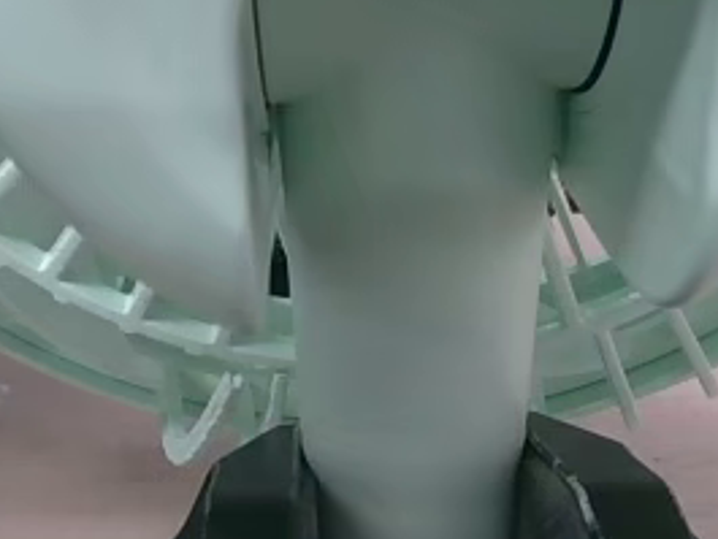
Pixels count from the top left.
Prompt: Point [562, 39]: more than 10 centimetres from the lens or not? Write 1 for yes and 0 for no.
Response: 0

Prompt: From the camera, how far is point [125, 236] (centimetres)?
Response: 6.0

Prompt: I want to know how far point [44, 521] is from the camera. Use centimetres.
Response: 23.9

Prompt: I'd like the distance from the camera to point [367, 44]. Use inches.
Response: 2.5

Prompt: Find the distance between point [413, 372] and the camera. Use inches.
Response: 3.0

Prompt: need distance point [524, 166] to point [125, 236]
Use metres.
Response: 0.026

